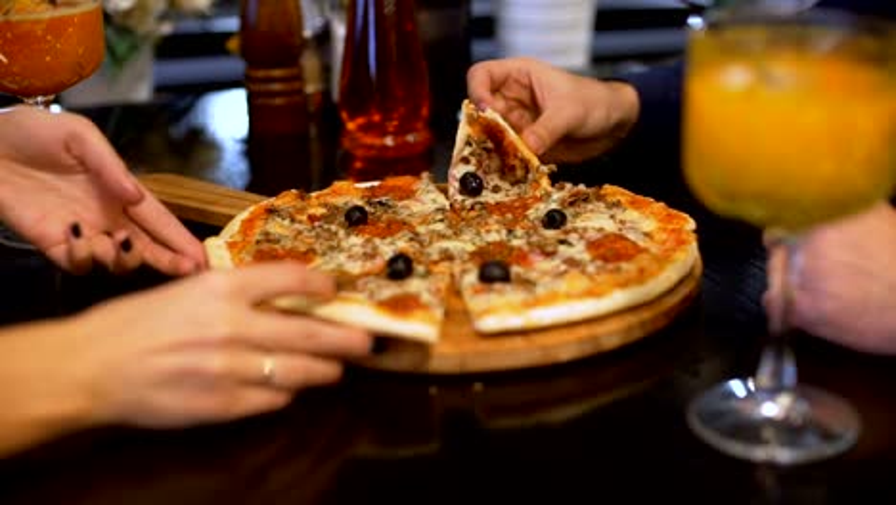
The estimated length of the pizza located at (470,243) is 33 cm.
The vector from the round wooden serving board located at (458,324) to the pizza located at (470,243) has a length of 11 cm.
